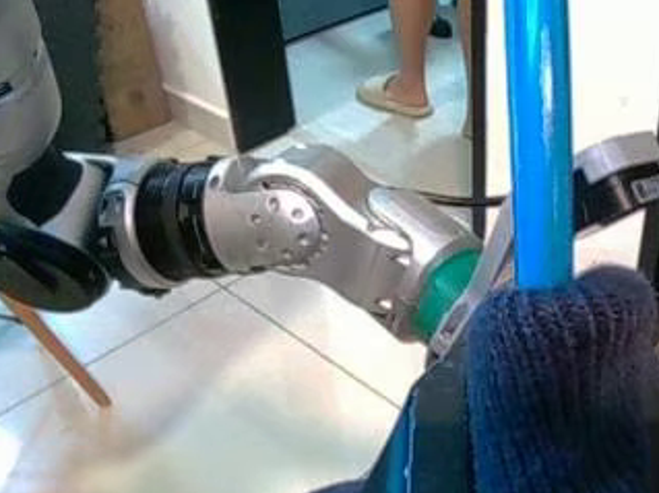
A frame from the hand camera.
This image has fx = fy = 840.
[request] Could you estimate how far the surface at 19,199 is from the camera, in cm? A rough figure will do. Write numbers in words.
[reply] Thirty-nine centimetres.
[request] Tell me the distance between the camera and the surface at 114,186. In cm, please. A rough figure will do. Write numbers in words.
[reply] Forty-one centimetres.
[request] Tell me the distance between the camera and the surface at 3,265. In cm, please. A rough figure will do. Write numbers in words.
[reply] Forty-one centimetres.
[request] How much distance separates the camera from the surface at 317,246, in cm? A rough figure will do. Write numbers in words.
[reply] Thirty-eight centimetres.
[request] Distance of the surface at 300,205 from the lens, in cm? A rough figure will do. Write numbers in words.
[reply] Thirty-eight centimetres.
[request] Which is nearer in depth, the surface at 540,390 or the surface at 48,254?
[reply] The surface at 540,390.
